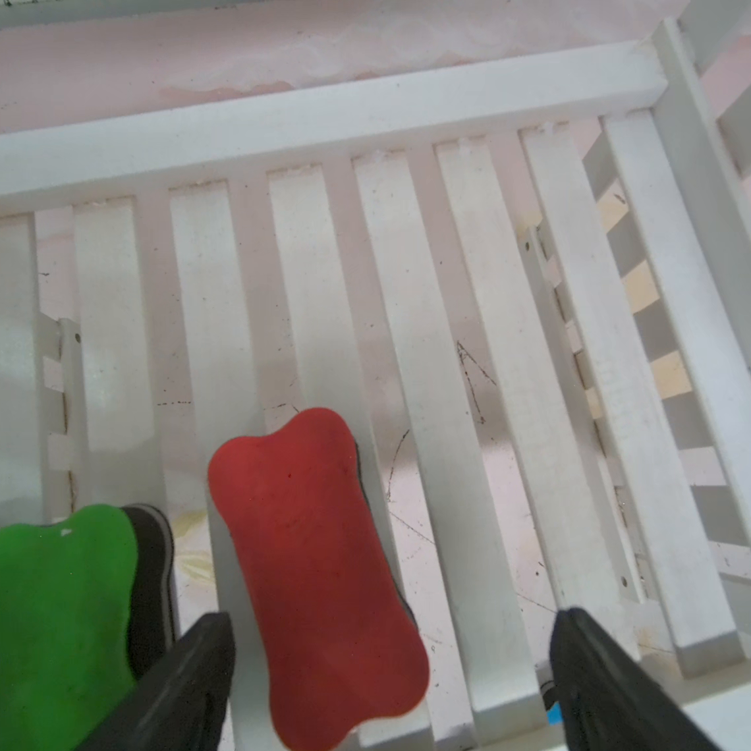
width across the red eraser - 3.2 centimeters
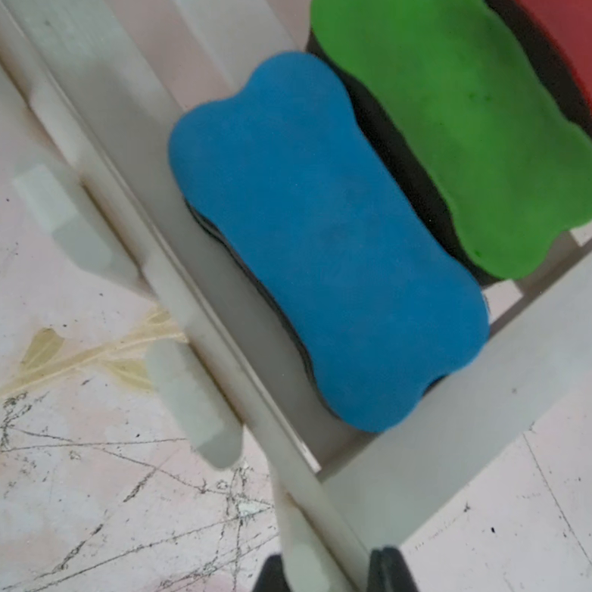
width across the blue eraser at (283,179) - 3.1 centimeters
